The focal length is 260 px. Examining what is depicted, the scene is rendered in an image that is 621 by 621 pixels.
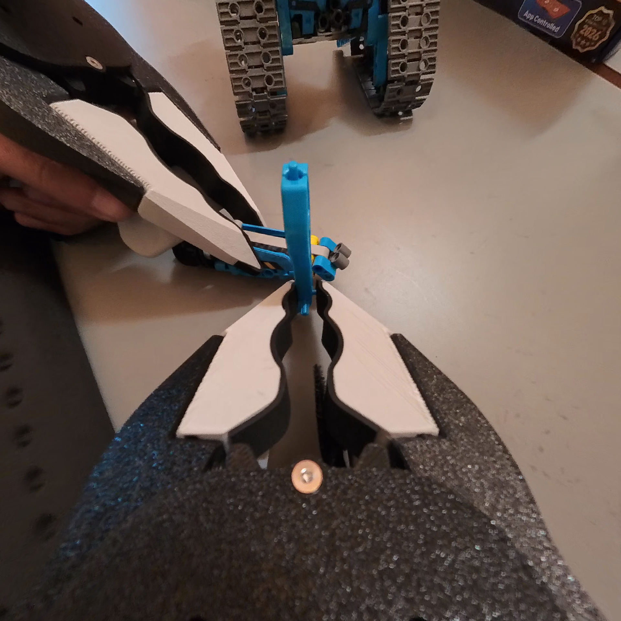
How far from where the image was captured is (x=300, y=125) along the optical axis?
0.757 ft

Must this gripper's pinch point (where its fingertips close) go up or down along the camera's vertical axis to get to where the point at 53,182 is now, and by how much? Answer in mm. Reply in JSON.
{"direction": "up", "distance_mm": 41}

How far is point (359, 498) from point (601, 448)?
0.18m

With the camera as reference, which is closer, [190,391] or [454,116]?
[190,391]

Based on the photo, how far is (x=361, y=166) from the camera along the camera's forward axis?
0.705ft

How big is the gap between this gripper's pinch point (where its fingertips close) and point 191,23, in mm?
347

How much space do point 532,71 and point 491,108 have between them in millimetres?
74

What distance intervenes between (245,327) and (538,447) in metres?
0.17

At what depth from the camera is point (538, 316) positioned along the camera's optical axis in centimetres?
17.0

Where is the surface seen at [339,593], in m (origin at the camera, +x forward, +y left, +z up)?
(0.038, -0.004, -0.042)

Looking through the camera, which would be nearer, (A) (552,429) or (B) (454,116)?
(A) (552,429)

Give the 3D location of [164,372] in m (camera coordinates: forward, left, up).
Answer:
(0.157, 0.088, -0.037)

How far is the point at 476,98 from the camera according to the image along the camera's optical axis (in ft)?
0.80

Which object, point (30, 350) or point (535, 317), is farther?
point (535, 317)

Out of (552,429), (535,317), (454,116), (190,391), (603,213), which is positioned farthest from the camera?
(454,116)

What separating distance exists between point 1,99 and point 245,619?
15.5 cm

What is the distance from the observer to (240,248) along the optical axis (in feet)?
0.47

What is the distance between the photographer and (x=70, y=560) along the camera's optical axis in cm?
4.4

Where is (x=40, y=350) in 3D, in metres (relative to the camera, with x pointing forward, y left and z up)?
(0.144, 0.150, -0.022)

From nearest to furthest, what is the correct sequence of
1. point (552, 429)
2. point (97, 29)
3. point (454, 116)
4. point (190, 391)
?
1. point (190, 391)
2. point (97, 29)
3. point (552, 429)
4. point (454, 116)

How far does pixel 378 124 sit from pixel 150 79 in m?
0.18

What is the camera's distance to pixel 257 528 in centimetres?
4.5

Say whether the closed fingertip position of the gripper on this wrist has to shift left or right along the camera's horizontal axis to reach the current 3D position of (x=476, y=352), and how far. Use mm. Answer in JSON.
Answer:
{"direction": "right", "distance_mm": 104}

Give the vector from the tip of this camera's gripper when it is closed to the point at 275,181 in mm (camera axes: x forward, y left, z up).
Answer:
(57, 28, 88)

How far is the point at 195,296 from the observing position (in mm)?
174

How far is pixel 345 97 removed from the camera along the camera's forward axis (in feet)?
0.80

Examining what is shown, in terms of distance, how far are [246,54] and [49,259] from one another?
0.640ft
